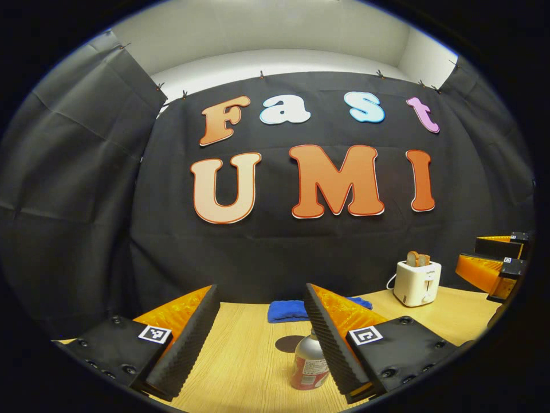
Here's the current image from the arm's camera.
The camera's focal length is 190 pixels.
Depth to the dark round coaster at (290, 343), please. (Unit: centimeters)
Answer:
Roughly 35.7 centimeters from the viewpoint.
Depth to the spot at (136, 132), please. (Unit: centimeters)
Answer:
Roughly 71.6 centimeters from the viewpoint.
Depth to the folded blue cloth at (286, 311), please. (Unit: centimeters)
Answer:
Roughly 52.9 centimeters from the viewpoint.
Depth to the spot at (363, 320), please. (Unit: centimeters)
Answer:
Roughly 7.8 centimeters from the viewpoint.
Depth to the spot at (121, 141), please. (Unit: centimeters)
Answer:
Roughly 61.6 centimeters from the viewpoint.
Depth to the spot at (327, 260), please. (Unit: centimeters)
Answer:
Roughly 62.7 centimeters from the viewpoint.
